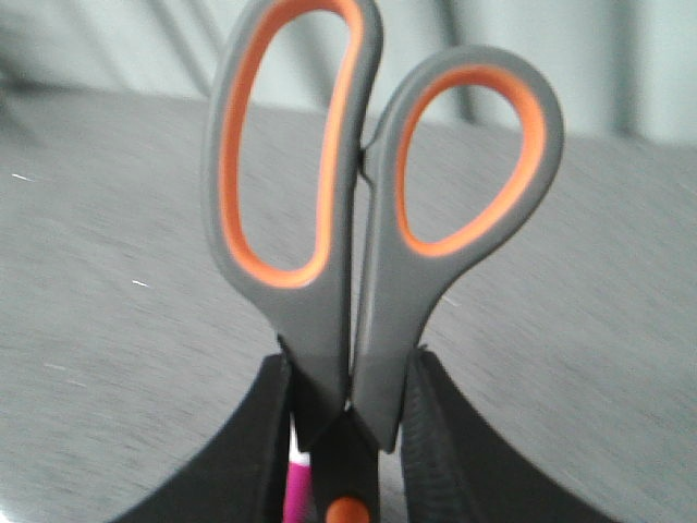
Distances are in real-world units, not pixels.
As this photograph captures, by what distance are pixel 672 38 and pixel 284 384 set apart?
0.417 meters

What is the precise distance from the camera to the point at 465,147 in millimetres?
500

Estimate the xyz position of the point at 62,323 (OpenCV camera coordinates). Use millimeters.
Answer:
(-251, 63, 466)

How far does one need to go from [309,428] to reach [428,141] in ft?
1.469

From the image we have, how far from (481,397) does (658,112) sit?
282 millimetres

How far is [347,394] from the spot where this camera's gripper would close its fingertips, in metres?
0.012

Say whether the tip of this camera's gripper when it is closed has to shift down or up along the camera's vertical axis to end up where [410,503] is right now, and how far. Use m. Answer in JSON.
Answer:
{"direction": "down", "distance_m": 0.018}

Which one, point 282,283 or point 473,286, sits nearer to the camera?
point 282,283

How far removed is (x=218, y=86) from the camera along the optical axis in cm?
9.6

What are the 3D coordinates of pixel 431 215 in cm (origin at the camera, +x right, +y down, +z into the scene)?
(6.7, -2.9, 44.7)

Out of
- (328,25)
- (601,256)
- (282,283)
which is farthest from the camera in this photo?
(328,25)

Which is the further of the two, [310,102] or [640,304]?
[310,102]

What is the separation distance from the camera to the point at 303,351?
10.2 cm

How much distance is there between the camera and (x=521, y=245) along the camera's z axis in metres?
0.396

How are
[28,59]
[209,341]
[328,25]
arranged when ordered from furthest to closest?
[28,59]
[328,25]
[209,341]

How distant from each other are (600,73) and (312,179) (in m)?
0.268

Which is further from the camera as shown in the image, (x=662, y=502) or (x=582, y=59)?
(x=582, y=59)

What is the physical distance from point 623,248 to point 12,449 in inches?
17.74

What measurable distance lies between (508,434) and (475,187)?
22.2 centimetres

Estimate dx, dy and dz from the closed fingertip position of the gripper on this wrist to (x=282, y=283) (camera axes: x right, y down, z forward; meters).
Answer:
(-0.014, -0.026, -0.018)

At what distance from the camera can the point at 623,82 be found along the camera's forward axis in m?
0.442

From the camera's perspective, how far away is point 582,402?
0.301 meters

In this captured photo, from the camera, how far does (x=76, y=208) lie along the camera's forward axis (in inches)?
23.61

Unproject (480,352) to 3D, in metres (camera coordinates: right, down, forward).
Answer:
(0.082, 0.065, 0.340)

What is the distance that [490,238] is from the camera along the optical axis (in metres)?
0.100

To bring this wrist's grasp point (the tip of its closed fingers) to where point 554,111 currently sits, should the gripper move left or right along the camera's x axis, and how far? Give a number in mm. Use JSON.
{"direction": "right", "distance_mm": 36}

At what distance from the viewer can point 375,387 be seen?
4.09 inches
